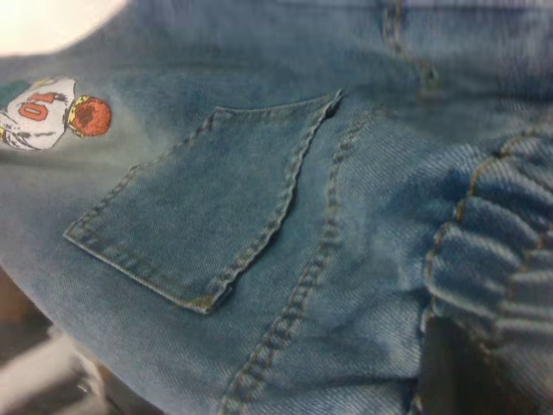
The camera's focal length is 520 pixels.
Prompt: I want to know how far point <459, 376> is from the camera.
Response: approximately 3.8 inches

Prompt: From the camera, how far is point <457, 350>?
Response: approximately 4.1 inches

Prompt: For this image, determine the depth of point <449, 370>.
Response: approximately 3.9 inches

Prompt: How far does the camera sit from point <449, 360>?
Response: approximately 4.0 inches

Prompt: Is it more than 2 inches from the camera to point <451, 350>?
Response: yes

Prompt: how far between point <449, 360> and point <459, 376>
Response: approximately 0.2 inches

